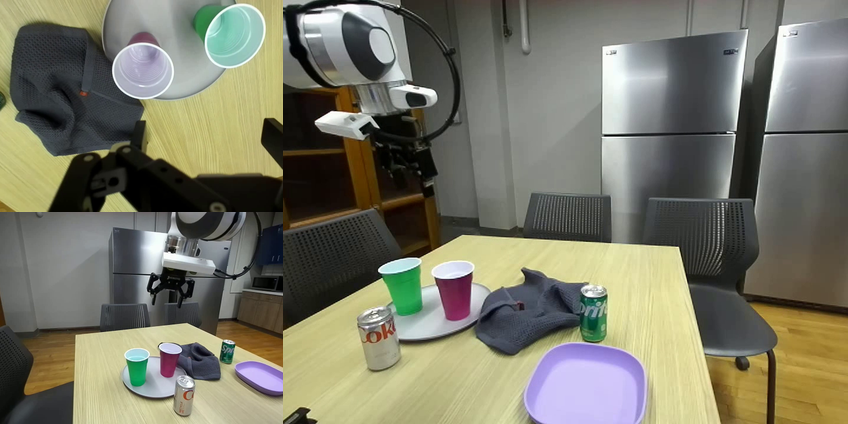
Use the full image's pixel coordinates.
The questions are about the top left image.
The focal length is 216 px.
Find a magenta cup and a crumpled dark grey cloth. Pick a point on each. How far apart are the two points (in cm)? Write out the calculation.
Magenta cup: pixel (143, 70), depth ≈ 42.5 cm
Crumpled dark grey cloth: pixel (53, 68), depth ≈ 38.3 cm
Gap across the image ≈ 15.4 cm
Depth gap = 42.5 − 38.3 = 4.2 cm
Total distance = √(gap across the image² + depth gap²) = √(15.4² + 4.2²) = 16.0 cm
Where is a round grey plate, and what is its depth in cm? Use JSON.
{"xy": [180, 70], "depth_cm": 45.7}
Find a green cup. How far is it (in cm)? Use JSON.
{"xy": [234, 36], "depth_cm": 37.1}
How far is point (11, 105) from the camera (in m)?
0.469
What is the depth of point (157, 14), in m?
0.395
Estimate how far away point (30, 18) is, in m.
0.380
